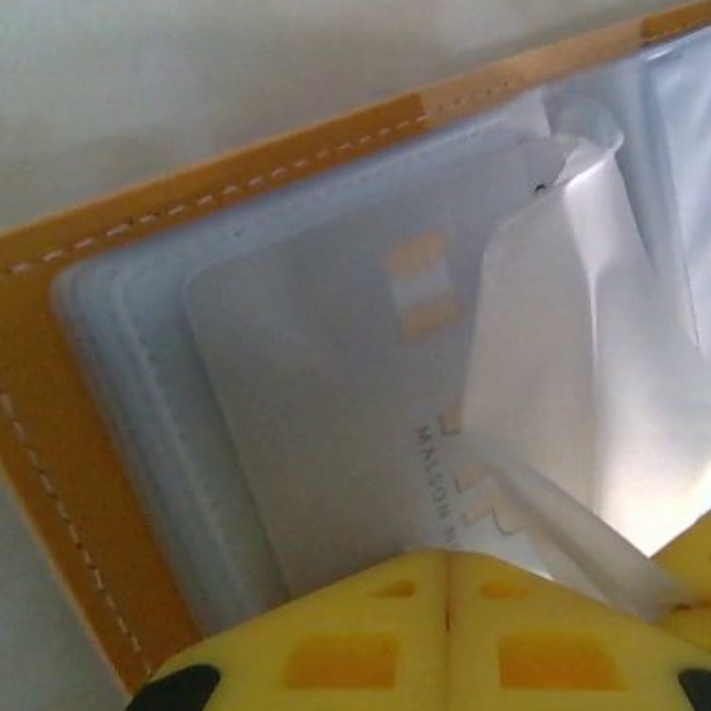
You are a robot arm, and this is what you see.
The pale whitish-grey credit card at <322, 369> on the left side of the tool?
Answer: yes
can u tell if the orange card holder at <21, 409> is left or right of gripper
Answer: left
